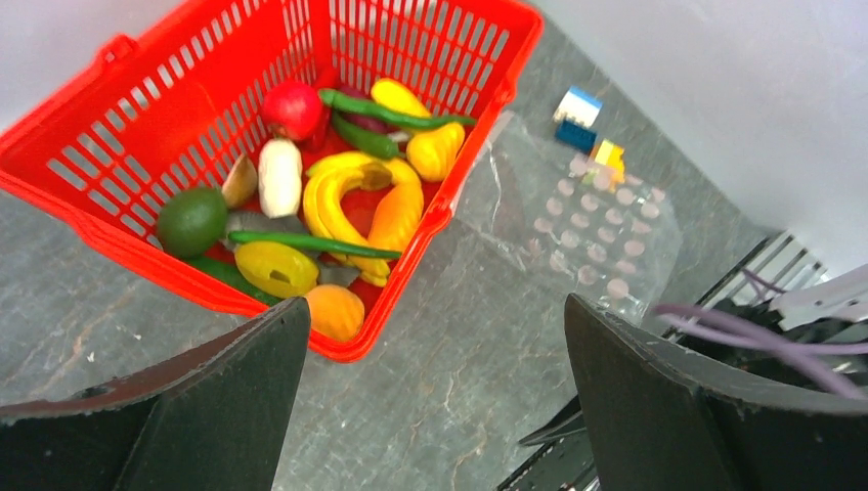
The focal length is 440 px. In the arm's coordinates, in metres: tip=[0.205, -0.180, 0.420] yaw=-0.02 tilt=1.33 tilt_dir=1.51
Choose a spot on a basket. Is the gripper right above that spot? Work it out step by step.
Basket: at (139, 133)
Where the gripper would land: (376, 414)
Offset right in the image ≈ -0.248 m
Offset up in the image ≈ 0.235 m
Image right, in the arm's axes = (cos(yaw), sin(yaw)) = (cos(-0.02), sin(-0.02)) = (1.000, -0.020)
Image up, in the arm's axes = (-sin(yaw), cos(yaw)) = (0.020, 1.000)
Move = offset right × image right + offset up × image up = -0.248 × (1.000, -0.020) + 0.235 × (0.020, 1.000) = (-0.243, 0.240) m
New position = tip + move = (0.205, -0.180) + (-0.243, 0.240) = (-0.038, 0.060) m
Distance to move = √((-0.243)² + 0.240²) = 0.342 m
Lined up (within 0.02 m)? 0.342 ≥ 0.02, so no
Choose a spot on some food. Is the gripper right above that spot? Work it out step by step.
Food: at (190, 220)
Where the gripper would land: (376, 414)
Offset right in the image ≈ -0.214 m
Offset up in the image ≈ 0.186 m
Image right, in the arm's axes = (cos(yaw), sin(yaw)) = (cos(-0.02), sin(-0.02)) = (1.000, -0.020)
Image up, in the arm's axes = (-sin(yaw), cos(yaw)) = (0.020, 1.000)
Move = offset right × image right + offset up × image up = -0.214 × (1.000, -0.020) + 0.186 × (0.020, 1.000) = (-0.210, 0.190) m
New position = tip + move = (0.205, -0.180) + (-0.210, 0.190) = (-0.005, 0.010) m
Distance to move = √((-0.210)² + 0.190²) = 0.283 m
Lined up (within 0.02 m)? 0.283 ≥ 0.02, so no
